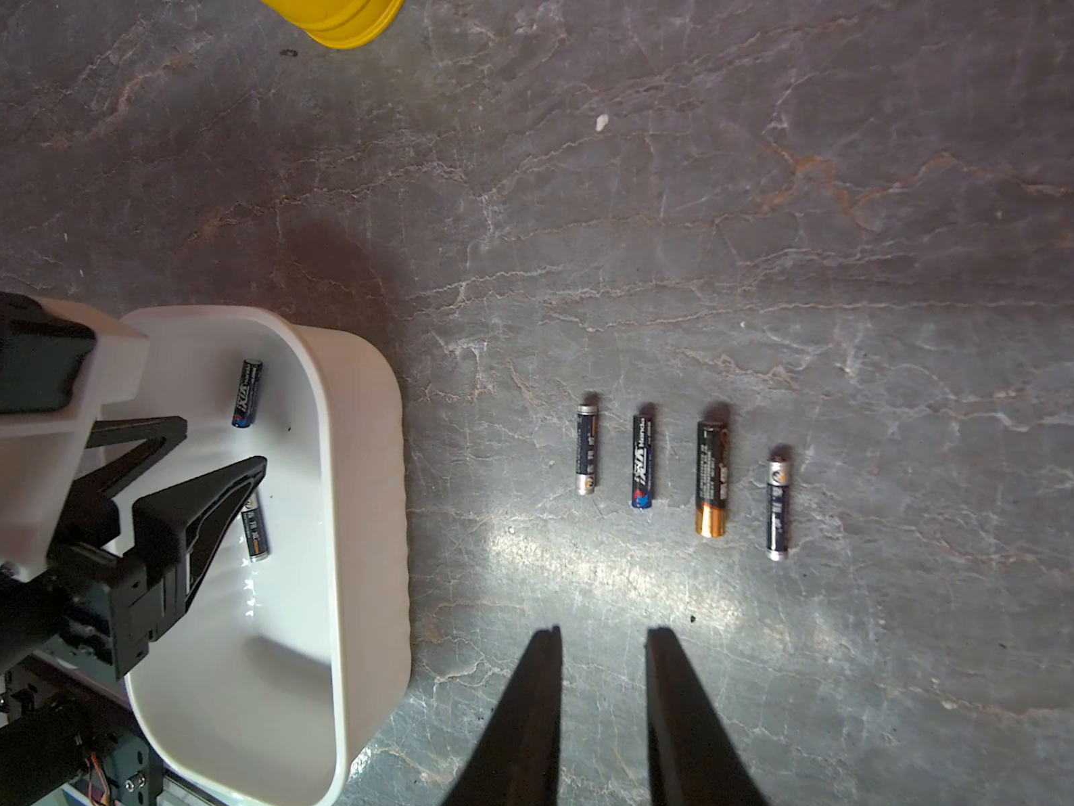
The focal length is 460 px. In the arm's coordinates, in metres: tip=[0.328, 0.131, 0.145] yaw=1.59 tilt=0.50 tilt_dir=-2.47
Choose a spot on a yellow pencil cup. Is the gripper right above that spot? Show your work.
Yellow pencil cup: at (349, 32)
Where the gripper would land: (686, 489)
Gap right in the image ≈ -0.179 m
Gap up in the image ≈ 0.221 m
Image right, in the arm's axes = (cos(yaw), sin(yaw)) = (cos(1.59), sin(1.59)) = (-0.019, 1.000)
Image up, in the arm's axes = (-sin(yaw), cos(yaw)) = (-1.000, -0.019)
Move = gap right * image right + gap up * image up = -0.179 * (-0.019, 1.000) + 0.221 * (-1.000, -0.019) = (-0.218, -0.183) m
Target = tip + move = (0.328, 0.131) + (-0.218, -0.183) = (0.110, -0.052) m
Length of the move = sqrt((-0.218)^2 + (-0.183)^2) = 0.285 m
Lined up (within 0.02 m)? 0.285 >= 0.02, so no
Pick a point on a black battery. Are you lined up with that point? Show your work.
Black battery: at (642, 424)
Where the gripper would land: (686, 489)
Gap right in the image ≈ -0.019 m
Gap up in the image ≈ 0.029 m
Image right, in the arm's axes = (cos(yaw), sin(yaw)) = (cos(1.59), sin(1.59)) = (-0.019, 1.000)
Image up, in the arm's axes = (-sin(yaw), cos(yaw)) = (-1.000, -0.019)
Move = gap right * image right + gap up * image up = -0.019 * (-0.019, 1.000) + 0.029 * (-1.000, -0.019) = (-0.029, -0.020) m
Target = tip + move = (0.328, 0.131) + (-0.029, -0.020) = (0.299, 0.111) m
Length of the move = sqrt((-0.029)^2 + (-0.020)^2) = 0.035 m
Lined up (within 0.02 m)? 0.035 >= 0.02, so no
